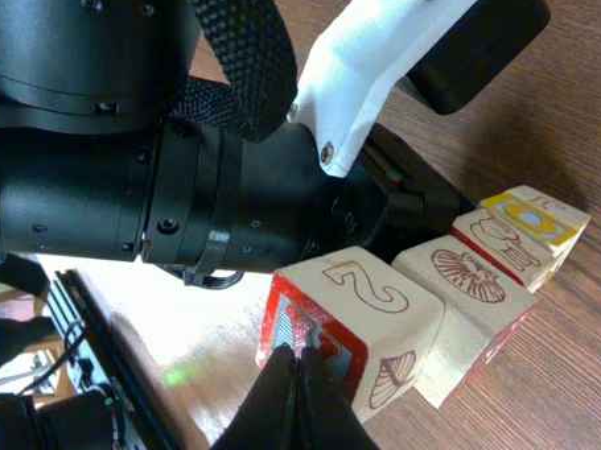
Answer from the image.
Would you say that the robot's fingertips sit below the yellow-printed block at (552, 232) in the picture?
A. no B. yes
B. yes
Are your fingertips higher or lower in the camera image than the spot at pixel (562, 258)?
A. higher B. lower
B. lower
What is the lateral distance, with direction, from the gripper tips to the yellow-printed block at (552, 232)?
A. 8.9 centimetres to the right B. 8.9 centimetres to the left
A. 8.9 centimetres to the right
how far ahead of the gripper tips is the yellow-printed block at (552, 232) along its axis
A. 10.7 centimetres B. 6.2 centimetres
B. 6.2 centimetres
